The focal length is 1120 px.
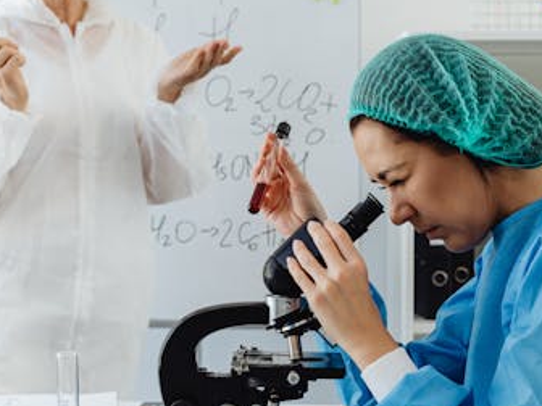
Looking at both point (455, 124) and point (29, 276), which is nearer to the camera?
point (455, 124)

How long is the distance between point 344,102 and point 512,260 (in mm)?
1522

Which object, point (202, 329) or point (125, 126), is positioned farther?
point (125, 126)

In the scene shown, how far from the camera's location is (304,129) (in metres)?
2.89

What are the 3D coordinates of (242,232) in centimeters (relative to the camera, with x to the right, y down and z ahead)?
(-7, 8, 291)

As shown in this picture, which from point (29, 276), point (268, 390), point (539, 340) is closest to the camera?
point (539, 340)

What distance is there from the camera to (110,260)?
2.27 metres

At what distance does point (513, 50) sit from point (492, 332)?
1.59m

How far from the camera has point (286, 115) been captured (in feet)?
9.53

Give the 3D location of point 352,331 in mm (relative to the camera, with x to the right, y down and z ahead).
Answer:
(98, 154, 1360)

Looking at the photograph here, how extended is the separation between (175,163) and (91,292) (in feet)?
1.03

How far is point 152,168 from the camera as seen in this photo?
7.68 ft

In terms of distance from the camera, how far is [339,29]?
9.45 feet

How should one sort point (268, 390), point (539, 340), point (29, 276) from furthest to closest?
point (29, 276) > point (268, 390) > point (539, 340)

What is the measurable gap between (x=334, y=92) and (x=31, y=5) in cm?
91

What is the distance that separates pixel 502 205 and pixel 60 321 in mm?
1092

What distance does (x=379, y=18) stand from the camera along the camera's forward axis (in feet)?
10.2

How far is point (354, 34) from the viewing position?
2.88 m

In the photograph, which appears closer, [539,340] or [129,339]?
[539,340]

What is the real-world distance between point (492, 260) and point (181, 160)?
1003 mm

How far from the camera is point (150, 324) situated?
2927 mm

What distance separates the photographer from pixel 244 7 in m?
2.89

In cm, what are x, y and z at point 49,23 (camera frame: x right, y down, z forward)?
(-46, -37, 229)
